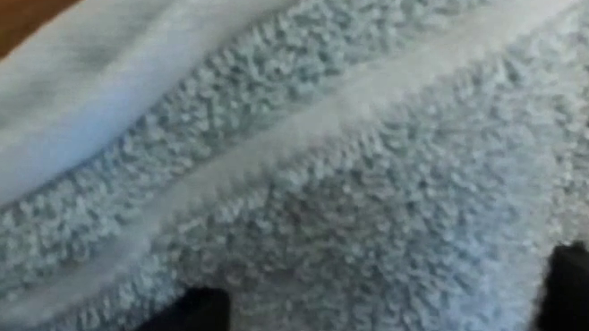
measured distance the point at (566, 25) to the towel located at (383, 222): 56 mm
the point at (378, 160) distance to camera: 135 mm
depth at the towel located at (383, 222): 138 mm
